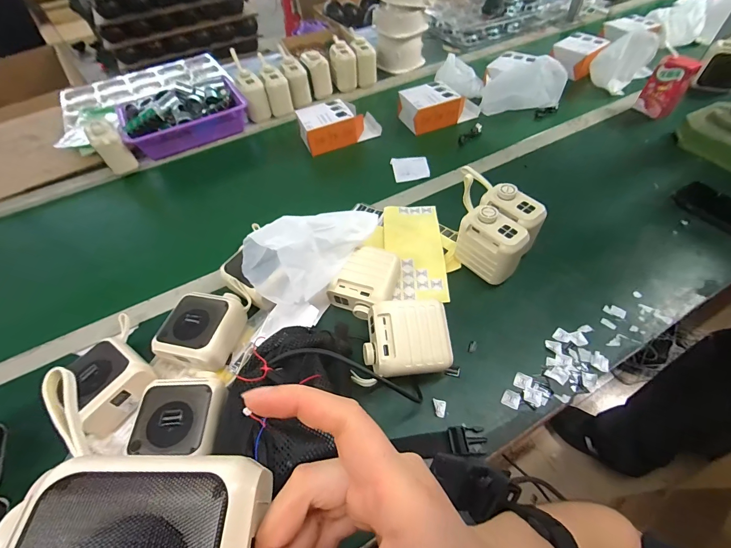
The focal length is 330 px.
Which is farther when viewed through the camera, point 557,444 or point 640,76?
point 557,444

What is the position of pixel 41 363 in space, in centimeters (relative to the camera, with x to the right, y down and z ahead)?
(-46.6, 12.9, 47.7)

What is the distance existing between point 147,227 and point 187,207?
4.16 inches

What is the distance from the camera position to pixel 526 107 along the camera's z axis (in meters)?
0.795

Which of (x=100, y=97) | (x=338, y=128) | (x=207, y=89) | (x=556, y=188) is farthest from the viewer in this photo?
(x=100, y=97)

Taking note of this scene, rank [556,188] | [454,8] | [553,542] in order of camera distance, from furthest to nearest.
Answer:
1. [454,8]
2. [556,188]
3. [553,542]

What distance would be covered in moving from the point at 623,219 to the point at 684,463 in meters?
0.699

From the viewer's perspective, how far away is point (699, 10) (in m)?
0.902

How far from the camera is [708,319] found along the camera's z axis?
1233 mm

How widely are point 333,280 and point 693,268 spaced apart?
1.772ft

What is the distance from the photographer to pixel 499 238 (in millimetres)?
446

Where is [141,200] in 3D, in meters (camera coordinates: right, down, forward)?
(-0.533, -0.176, 0.791)

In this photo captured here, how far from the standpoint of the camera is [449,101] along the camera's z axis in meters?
0.737

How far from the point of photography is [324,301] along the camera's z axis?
0.490 meters

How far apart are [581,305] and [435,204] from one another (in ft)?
0.937

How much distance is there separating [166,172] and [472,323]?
2.597ft

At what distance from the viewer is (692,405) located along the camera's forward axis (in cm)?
78.6

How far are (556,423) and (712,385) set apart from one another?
426 millimetres

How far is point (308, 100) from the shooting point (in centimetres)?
86.3

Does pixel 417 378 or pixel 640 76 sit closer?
pixel 417 378

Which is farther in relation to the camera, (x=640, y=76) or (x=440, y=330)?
(x=640, y=76)

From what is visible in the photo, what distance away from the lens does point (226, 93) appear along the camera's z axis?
814 millimetres

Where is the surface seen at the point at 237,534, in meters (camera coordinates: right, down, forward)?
(-0.050, 0.101, 0.128)
